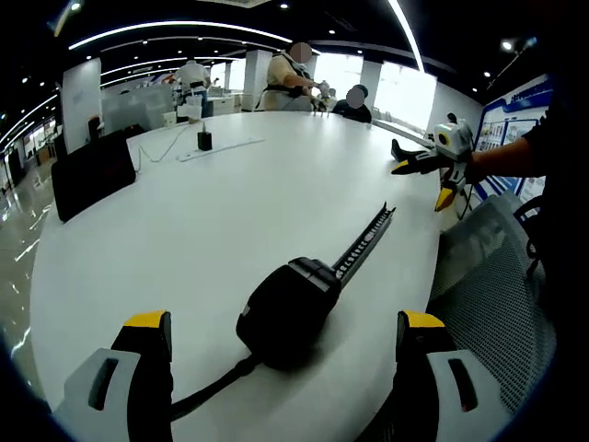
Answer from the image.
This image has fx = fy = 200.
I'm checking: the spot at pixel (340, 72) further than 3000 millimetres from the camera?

Yes

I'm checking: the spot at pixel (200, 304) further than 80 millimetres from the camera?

Yes

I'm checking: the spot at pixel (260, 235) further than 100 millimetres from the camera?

Yes

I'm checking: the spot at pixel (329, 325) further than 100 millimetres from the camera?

Yes

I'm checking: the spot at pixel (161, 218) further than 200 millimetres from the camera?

Yes

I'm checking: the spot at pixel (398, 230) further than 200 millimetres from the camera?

Yes

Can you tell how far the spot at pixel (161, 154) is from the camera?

It's roughly 495 millimetres from the lens.

